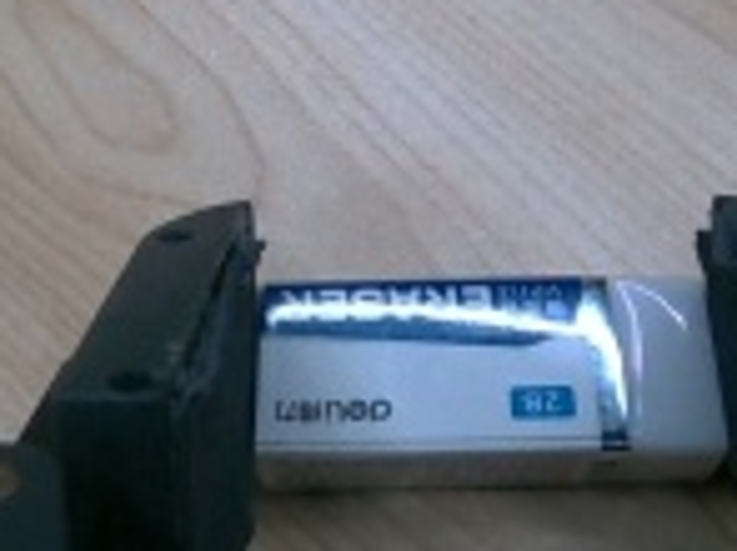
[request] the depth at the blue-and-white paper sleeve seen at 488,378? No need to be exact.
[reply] About 0.08 m
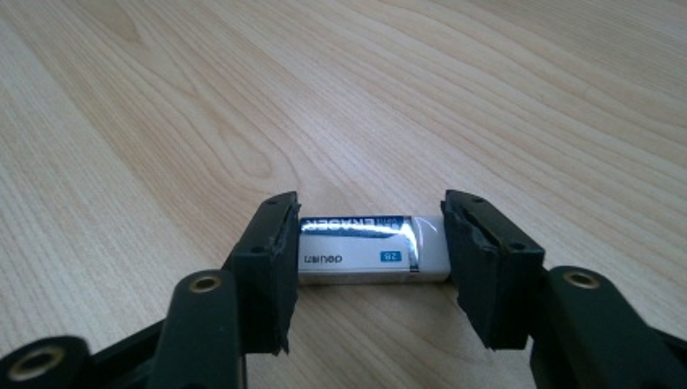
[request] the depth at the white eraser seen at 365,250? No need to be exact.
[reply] About 0.08 m
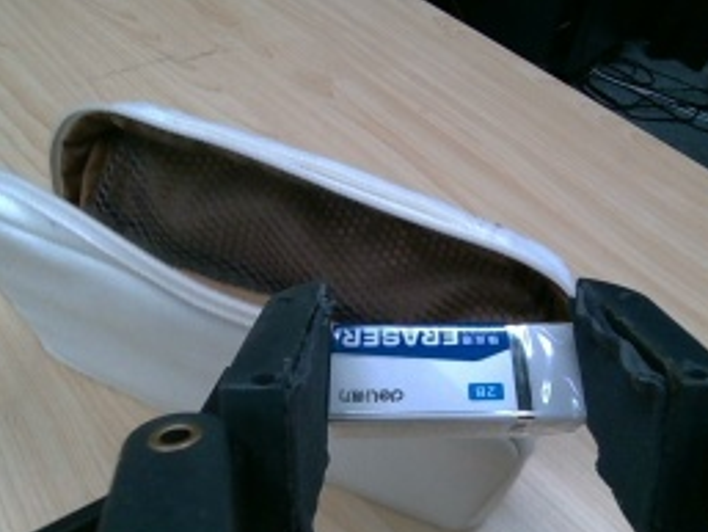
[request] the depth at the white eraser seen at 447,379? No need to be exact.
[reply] About 0.08 m
